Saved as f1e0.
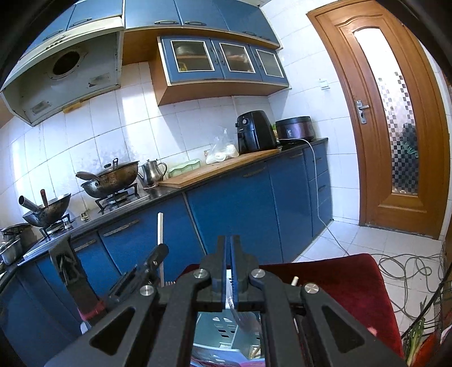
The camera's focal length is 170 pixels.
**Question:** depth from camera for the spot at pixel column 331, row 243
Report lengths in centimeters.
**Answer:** about 116.8 centimetres

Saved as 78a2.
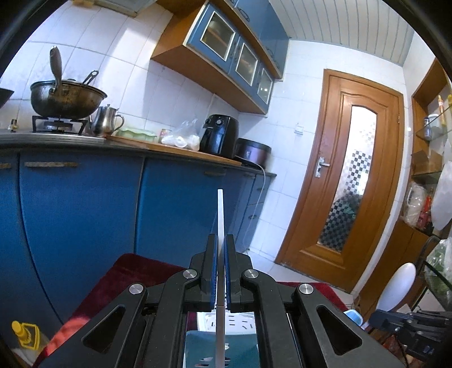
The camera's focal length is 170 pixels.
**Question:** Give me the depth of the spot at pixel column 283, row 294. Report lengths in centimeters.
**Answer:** about 7.0 centimetres

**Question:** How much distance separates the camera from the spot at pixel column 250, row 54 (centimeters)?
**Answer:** about 99.0 centimetres

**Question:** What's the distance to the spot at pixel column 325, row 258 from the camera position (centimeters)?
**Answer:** about 128.2 centimetres

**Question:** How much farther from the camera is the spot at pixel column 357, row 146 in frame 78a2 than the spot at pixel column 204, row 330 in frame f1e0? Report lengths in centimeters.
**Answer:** 89.6 centimetres

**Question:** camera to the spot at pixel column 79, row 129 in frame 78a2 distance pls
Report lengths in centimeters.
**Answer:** about 46.6 centimetres

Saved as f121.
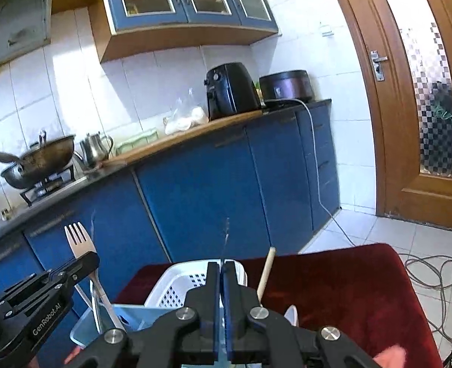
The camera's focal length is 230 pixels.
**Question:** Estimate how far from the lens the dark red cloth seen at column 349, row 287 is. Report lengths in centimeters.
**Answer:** about 29.6 centimetres

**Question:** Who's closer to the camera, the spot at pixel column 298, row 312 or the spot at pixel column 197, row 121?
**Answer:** the spot at pixel column 298, row 312

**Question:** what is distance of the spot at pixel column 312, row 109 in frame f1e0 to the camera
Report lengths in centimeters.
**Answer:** about 123.3 centimetres

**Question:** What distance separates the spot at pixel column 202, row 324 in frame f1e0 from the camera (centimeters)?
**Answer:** about 20.6 centimetres

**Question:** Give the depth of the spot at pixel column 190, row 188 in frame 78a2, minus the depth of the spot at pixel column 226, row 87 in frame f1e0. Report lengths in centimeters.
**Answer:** -37.0 centimetres

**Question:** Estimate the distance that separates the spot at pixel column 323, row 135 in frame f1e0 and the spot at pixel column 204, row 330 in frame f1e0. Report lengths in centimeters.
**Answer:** about 153.7 centimetres

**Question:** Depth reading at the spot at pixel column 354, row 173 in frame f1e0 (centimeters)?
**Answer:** about 114.1 centimetres

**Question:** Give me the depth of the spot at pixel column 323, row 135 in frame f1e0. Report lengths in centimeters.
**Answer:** about 125.0 centimetres

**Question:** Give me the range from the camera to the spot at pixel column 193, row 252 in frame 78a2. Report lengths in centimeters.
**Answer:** about 87.6 centimetres

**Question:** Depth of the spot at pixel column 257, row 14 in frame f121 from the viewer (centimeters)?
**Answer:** about 118.1 centimetres

